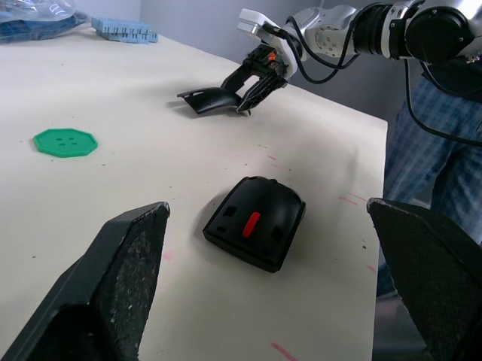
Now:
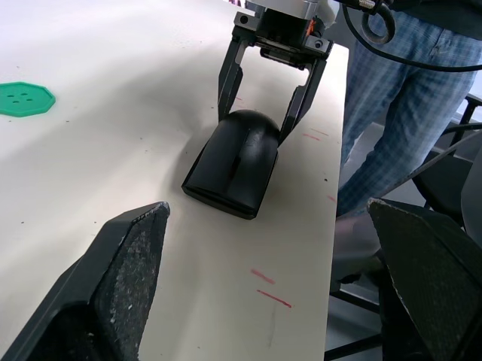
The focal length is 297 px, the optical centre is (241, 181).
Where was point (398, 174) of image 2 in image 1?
hidden
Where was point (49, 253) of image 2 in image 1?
hidden
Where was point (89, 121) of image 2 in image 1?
[124, 166]
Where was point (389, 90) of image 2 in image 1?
[434, 164]
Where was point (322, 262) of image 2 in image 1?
[358, 343]
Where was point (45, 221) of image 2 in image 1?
[56, 256]
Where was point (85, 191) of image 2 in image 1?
hidden
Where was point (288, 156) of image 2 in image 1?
[320, 216]
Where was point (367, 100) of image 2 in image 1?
[411, 173]
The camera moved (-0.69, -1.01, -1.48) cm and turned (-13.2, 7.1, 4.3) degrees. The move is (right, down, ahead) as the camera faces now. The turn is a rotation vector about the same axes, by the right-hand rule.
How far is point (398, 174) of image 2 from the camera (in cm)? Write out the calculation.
In image 1: hidden, so can't triangulate
Depth ≈ 90.9 cm
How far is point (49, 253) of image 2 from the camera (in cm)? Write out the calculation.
In image 1: hidden, so can't triangulate
Depth ≈ 16.1 cm
